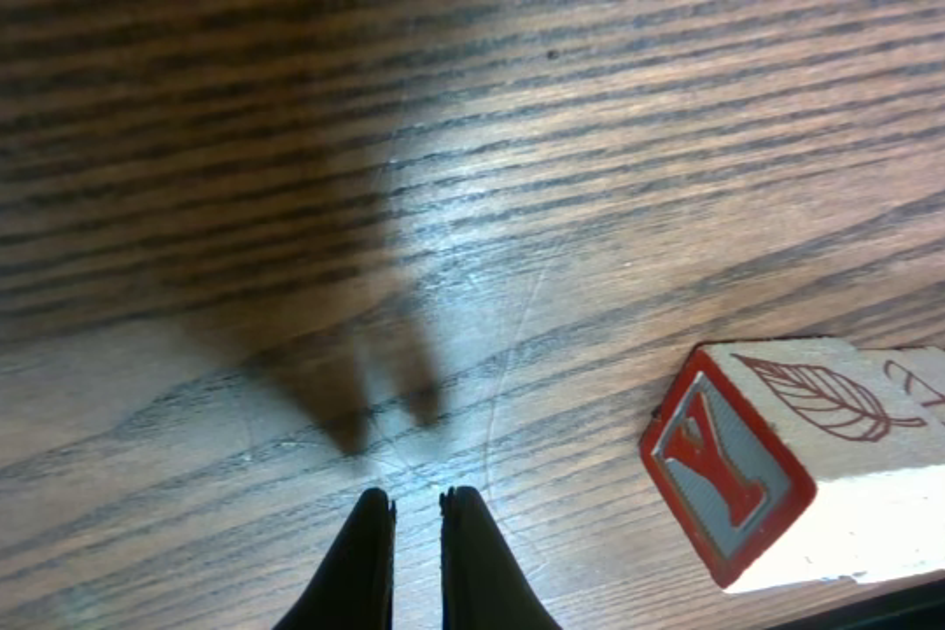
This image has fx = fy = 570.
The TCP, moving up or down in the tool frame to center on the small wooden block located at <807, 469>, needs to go 0.8 inches up.
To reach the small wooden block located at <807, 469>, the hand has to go right.
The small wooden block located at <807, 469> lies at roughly 3.0 inches from the camera.
